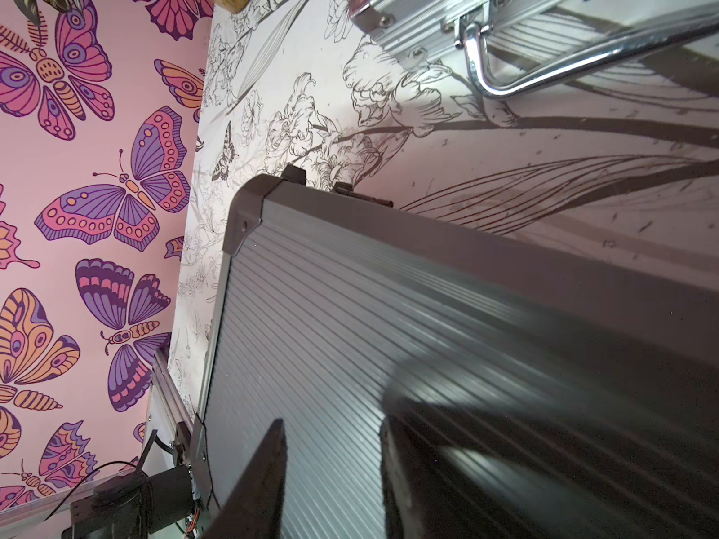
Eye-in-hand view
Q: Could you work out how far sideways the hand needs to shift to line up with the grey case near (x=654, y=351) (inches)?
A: Approximately 2.3 inches to the right.
